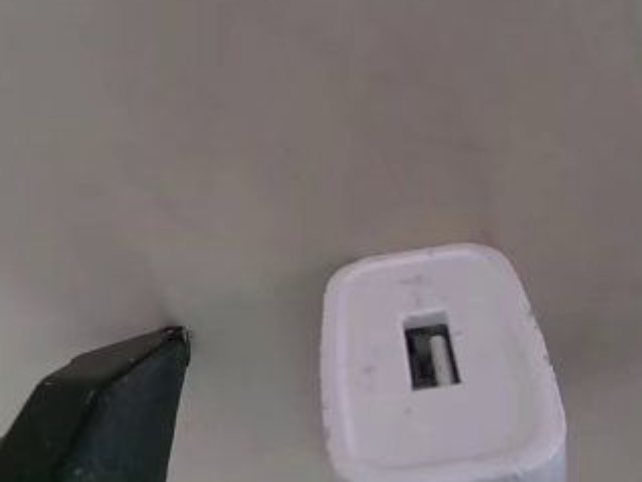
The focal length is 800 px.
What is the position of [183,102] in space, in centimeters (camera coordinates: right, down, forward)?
(-1.4, -1.4, 8.6)

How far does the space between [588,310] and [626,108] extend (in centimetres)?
2.8

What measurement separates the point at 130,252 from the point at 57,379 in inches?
0.84

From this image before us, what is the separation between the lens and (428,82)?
0.09 m

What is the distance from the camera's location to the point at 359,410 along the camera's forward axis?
0.08 meters

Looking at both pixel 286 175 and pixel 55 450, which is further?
pixel 286 175

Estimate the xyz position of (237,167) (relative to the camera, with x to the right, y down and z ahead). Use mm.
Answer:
(-9, -8, 90)

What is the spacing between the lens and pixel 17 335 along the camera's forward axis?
10.2cm

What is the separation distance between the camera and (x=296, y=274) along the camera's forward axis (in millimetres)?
98

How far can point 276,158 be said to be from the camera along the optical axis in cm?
9.0

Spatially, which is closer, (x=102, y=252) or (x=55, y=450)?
(x=55, y=450)

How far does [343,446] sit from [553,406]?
0.84 inches

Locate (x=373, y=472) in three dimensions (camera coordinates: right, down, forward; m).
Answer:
(0.005, 0.022, 0.075)

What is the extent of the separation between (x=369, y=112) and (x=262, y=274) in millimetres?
25

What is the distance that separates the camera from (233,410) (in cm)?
10.9

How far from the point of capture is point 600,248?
96mm

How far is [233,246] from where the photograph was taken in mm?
96

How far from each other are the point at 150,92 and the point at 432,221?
0.114 ft

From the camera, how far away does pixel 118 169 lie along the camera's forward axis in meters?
0.09
